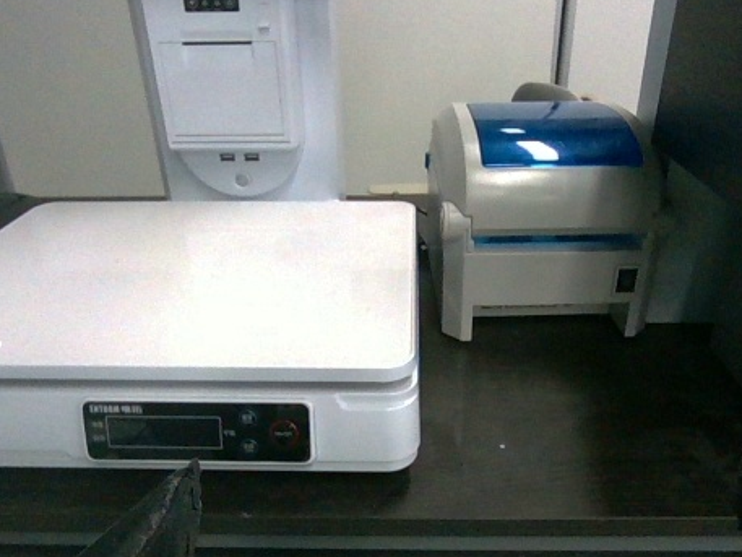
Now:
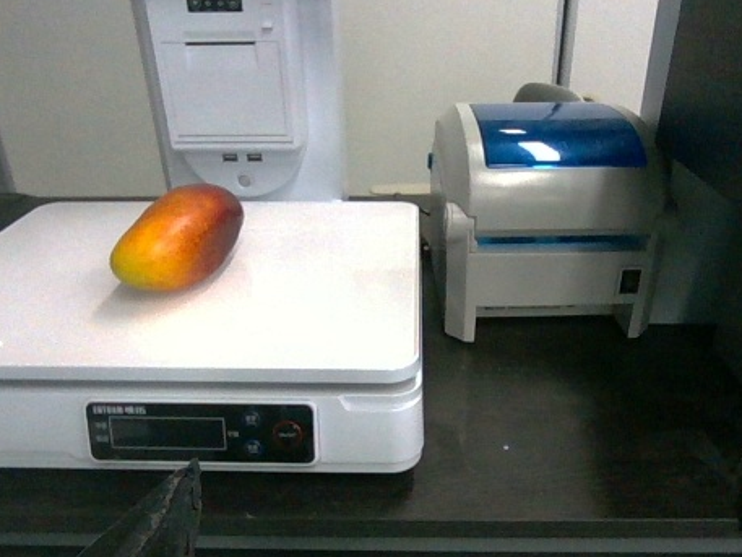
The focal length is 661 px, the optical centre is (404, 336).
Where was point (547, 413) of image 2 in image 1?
[544, 412]
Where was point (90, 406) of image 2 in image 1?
[86, 405]
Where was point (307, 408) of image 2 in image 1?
[303, 407]
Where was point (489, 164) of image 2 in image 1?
[486, 164]
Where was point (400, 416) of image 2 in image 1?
[396, 415]
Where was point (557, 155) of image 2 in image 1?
[555, 154]
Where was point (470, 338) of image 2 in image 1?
[467, 337]
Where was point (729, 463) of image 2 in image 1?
[727, 462]
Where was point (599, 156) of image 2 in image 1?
[596, 155]
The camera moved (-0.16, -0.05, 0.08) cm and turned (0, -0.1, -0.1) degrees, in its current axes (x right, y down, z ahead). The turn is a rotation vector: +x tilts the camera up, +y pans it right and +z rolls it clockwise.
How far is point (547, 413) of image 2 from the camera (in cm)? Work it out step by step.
In image 1: (544, 412)
Lens distortion: small
Without the rotation = (544, 412) rotated by (0, 0.1, 0.1) degrees = (545, 412)
Parallax in x = 545 - 547 = -2 px, too small to triangulate
Estimated depth: about 47.6 cm
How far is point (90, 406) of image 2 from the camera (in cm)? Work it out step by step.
In image 1: (86, 405)
Lens distortion: small
Without the rotation = (86, 405) rotated by (0, 0.1, 0.1) degrees = (87, 404)
Parallax in x = 87 - 90 = -3 px, too small to triangulate
Estimated depth: about 37.1 cm
